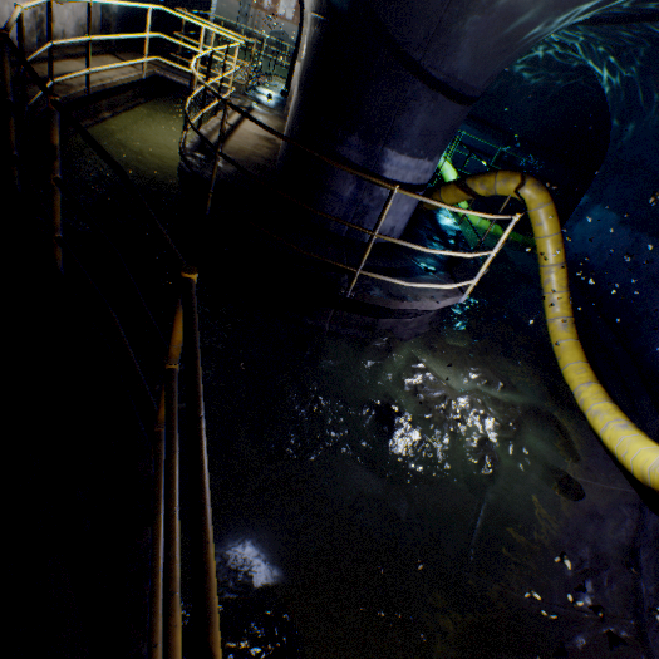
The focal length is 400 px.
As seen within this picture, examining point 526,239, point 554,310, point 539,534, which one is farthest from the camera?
point 526,239

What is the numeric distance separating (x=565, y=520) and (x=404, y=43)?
5161 mm

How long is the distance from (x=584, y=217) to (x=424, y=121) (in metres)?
6.46

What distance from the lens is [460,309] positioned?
6772mm

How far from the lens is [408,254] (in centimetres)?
590

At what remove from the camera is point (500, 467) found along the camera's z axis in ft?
14.2

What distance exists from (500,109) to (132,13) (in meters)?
10.6

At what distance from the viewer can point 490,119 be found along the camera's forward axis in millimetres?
12187

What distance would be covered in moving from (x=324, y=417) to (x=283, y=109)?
9653mm

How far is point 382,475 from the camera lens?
3.92 m

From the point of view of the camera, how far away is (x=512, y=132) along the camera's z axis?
12409 mm

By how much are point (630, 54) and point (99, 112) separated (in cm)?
997

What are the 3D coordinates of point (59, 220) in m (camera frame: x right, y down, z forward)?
(-1.94, -0.80, 2.95)

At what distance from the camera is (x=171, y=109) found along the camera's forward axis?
34.6ft

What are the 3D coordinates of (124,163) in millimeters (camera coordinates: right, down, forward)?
(-3628, -2971, 7186)

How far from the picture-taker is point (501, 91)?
11.5 metres

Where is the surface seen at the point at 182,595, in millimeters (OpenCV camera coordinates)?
(-942, 1717, 2721)

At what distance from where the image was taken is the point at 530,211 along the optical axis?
628 cm

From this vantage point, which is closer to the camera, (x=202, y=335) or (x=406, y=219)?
(x=202, y=335)

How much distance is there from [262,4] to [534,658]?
33.3 metres

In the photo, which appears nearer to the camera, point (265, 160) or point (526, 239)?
point (265, 160)

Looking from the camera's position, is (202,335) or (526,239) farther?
(526,239)

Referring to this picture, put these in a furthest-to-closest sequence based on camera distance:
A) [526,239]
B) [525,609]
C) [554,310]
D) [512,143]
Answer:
1. [512,143]
2. [526,239]
3. [554,310]
4. [525,609]
